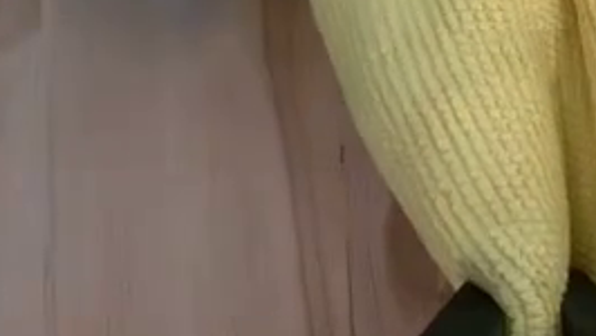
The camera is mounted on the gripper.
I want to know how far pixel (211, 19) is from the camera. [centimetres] 15.2 cm.
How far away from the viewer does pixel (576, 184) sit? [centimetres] 9.8 cm.
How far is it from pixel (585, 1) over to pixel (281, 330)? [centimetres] 7.6 cm.
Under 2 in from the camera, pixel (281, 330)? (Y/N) N.
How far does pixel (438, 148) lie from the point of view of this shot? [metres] 0.103 m.
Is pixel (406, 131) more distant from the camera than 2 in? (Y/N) Y.
